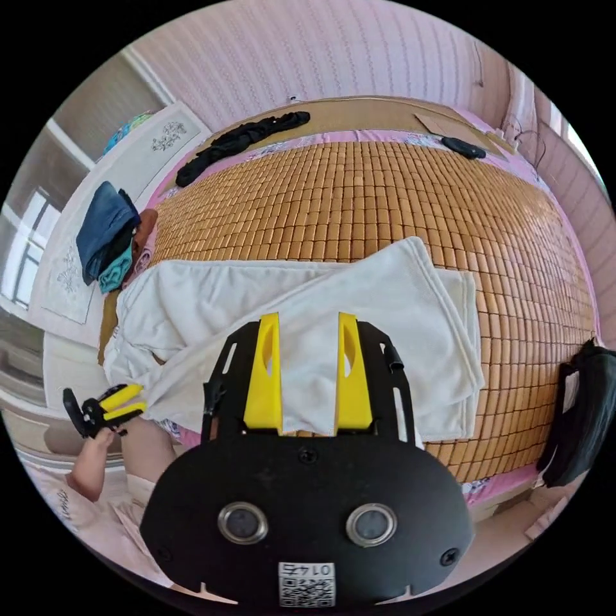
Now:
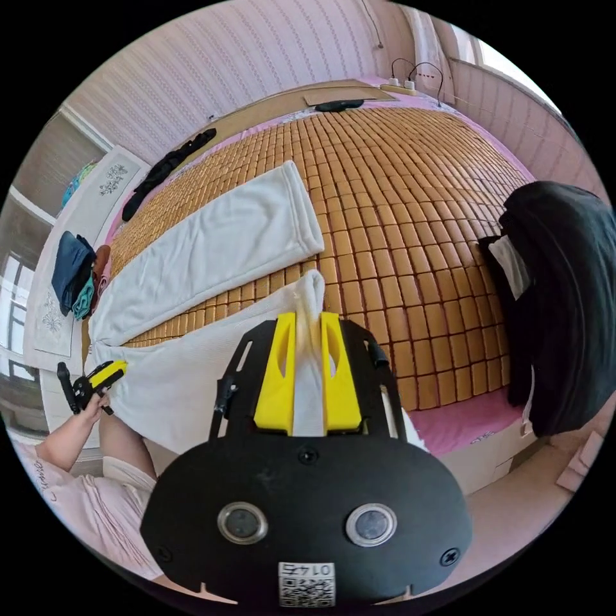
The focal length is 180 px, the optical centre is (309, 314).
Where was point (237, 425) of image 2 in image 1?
on the gripper
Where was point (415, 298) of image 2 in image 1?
[527, 403]
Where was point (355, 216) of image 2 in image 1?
[514, 325]
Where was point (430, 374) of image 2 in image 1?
[516, 450]
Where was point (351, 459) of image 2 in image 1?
on the gripper
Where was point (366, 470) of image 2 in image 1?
on the gripper
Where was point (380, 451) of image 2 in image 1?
on the gripper
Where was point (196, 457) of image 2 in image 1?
on the gripper
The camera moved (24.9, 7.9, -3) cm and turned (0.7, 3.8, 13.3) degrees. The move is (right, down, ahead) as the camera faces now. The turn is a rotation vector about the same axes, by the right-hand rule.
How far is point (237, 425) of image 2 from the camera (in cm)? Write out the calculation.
In image 1: it moves with the camera, so can't triangulate
Depth ≈ 5.6 cm
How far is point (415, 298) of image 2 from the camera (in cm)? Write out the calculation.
In image 1: (527, 403)
Lens distortion: too large to triangulate
Depth ≈ 17.9 cm
